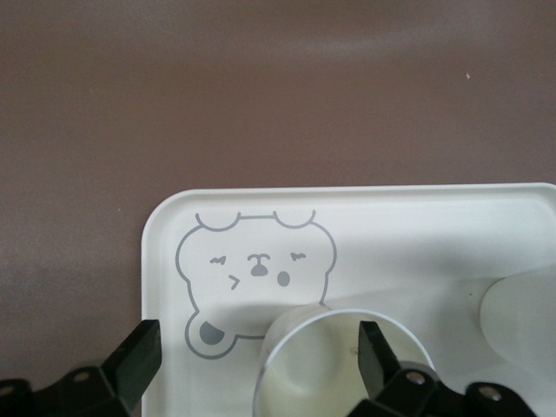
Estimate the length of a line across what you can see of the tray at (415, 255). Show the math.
Actual size ≈ 22.5 cm
Edges: (142, 300), (480, 300)
Size in the image = 480 − 142 = 338 px
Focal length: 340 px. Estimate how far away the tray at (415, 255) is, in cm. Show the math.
Depth = focal length × actual size ÷ size in the image = 340 × 22.5 ÷ 338 = 22.6 cm
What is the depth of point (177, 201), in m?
0.209
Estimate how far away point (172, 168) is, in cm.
22.0
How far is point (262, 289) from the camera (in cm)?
21.4
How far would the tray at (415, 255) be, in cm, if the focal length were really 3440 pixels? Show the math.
Depth = focal length × actual size ÷ size in the image = 3440 × 22.5 ÷ 338 = 229.0 cm
